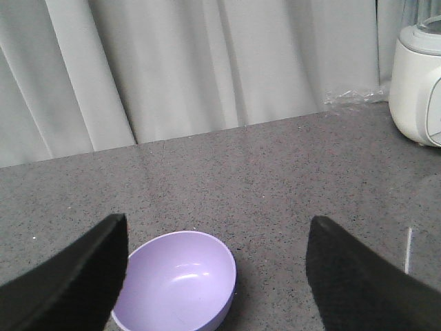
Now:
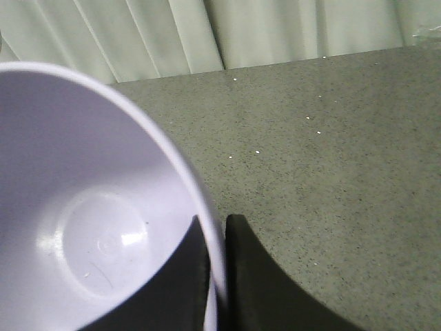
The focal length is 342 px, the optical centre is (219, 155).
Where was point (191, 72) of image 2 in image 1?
[95, 149]
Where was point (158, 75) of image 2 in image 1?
[51, 156]
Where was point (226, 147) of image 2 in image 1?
[151, 228]
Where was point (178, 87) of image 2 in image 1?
[79, 167]
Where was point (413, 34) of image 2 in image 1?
[324, 102]
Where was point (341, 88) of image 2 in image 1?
[272, 151]
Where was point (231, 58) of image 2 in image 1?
[144, 130]
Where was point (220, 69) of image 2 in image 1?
[132, 143]
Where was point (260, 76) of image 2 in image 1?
[181, 147]
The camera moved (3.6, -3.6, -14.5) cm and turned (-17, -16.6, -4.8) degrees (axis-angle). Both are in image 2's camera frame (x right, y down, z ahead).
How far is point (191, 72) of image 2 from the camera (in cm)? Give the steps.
In image 1: (95, 149)
Lens distortion: small
Corrected for the turn = (95, 149) rotated by (17, 16.6, 4.8) degrees = (201, 40)
Disparity in y = 40 − 72 = -32 px
Pixels from centre = 40 − 155 = -115 px
Depth = (focal length × move down − pixels from centre × move ahead) ÷ disparity = (342 × (-3.6) − (-115) × (-14.5)) ÷ (-32) = (-1231.2 − 1667.5) ÷ (-32) = -2898.7 ÷ (-32) = 90.6 cm
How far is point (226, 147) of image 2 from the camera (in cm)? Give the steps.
In image 1: (151, 228)
Lens distortion: small
Corrected for the turn = (151, 228) rotated by (17, 16.6, 4.8) degrees = (251, 123)
Disparity in x = 251 − 226 = 25 px
Pixels from centre = 251 − 219 = 32 px
Depth = (focal length × move right − pixels from centre × move ahead) ÷ disparity = (342 × 3.6 − 32 × (-14.5)) ÷ 25 = (1231.2 − (-464)) ÷ 25 = 1695.2 ÷ 25 = 67.8 cm
